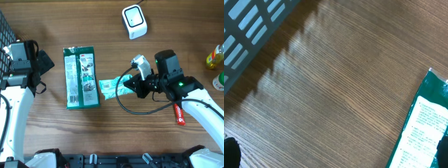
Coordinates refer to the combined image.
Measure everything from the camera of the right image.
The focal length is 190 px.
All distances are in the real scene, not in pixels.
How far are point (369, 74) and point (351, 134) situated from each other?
0.089m

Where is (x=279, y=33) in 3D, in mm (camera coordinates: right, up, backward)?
(-85, 75, -286)

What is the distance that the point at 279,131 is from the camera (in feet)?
0.853

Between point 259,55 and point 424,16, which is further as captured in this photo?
point 424,16

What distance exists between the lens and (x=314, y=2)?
0.985ft

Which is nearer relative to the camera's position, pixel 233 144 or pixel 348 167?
pixel 233 144

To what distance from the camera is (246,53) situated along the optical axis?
239 mm

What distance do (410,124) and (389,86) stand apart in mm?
59

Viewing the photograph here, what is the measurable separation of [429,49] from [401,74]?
6.2 centimetres

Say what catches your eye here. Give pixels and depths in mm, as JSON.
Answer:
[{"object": "dark green package", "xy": [434, 122], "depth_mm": 259}]

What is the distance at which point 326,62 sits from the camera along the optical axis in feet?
0.924

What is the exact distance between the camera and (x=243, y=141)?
25.6 cm

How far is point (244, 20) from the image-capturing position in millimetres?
193

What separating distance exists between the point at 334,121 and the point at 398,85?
0.352 feet

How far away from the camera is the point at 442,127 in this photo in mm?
258

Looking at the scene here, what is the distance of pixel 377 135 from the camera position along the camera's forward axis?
0.867 feet

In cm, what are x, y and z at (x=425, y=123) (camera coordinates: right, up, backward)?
(12.2, -5.4, -25.8)

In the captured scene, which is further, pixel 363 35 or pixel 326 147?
pixel 363 35
